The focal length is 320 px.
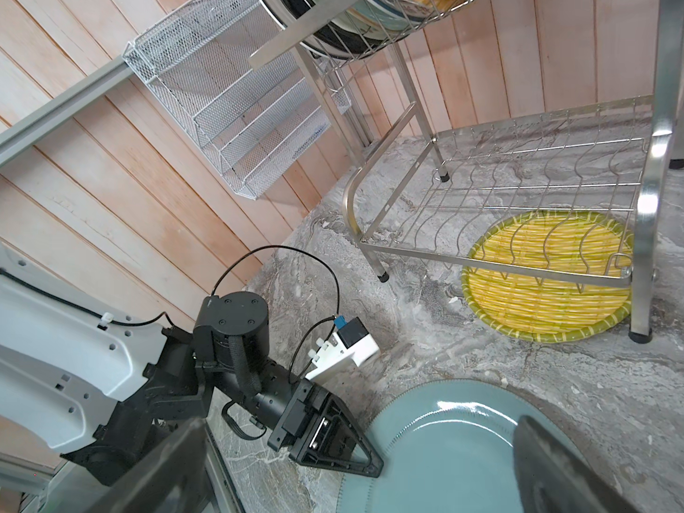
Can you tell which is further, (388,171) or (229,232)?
(229,232)

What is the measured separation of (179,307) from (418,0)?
0.73 m

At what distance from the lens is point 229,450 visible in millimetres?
448

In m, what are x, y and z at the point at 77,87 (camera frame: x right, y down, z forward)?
(-0.443, -0.268, 0.553)

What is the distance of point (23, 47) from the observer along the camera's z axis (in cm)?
53.6

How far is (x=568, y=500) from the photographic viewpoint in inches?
2.68

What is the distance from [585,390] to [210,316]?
352mm

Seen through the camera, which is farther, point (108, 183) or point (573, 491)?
point (108, 183)

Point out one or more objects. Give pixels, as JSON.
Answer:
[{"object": "yellow plate", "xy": [549, 286]}]

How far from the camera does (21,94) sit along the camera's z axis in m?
0.54

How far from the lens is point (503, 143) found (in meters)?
0.56

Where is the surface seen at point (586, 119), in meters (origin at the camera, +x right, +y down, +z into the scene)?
(0.394, -0.206, 0.487)

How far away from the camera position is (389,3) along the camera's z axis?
24.0cm

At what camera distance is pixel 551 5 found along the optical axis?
1.481 ft

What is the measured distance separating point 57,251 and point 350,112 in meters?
0.71

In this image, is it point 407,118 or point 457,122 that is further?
point 457,122

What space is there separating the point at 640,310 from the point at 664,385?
60 millimetres

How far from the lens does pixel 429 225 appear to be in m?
0.53
